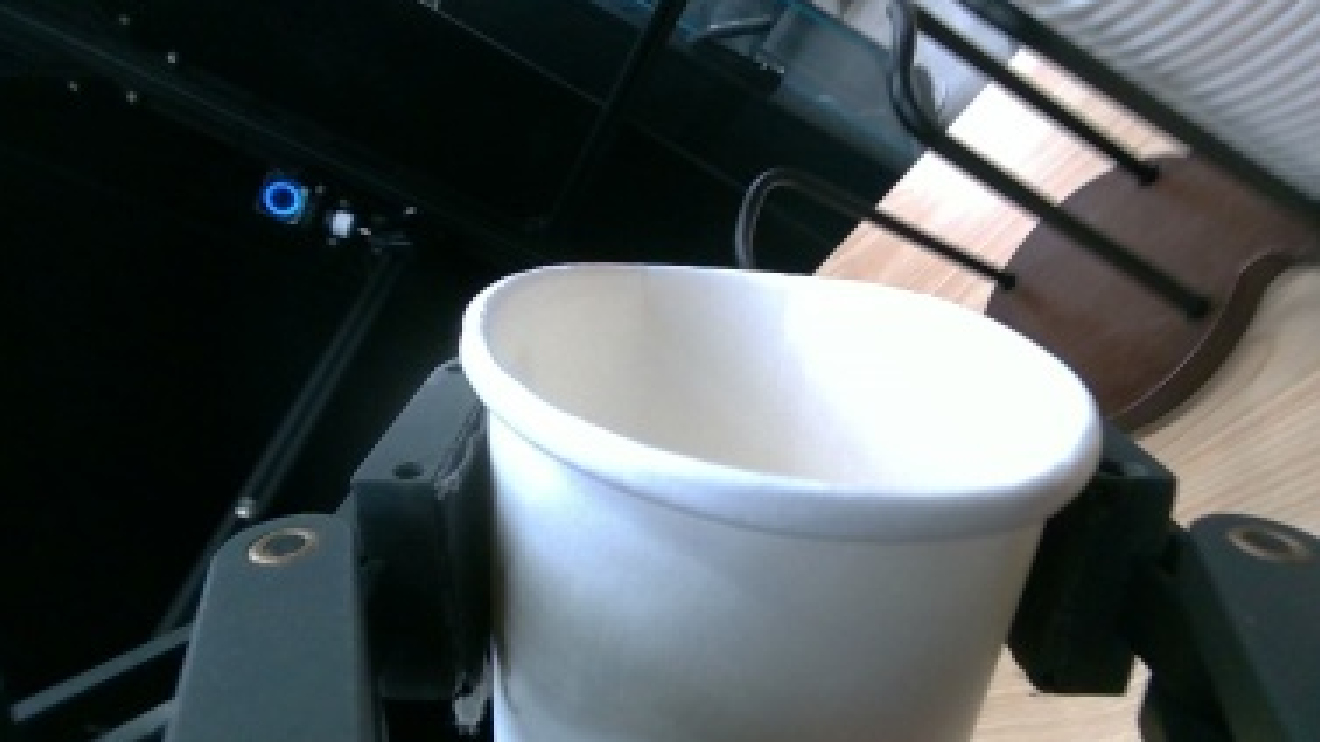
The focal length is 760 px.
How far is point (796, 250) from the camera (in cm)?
145.8
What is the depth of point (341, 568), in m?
0.064
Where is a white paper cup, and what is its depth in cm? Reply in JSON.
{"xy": [793, 446], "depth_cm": 12.7}
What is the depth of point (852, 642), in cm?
6.1
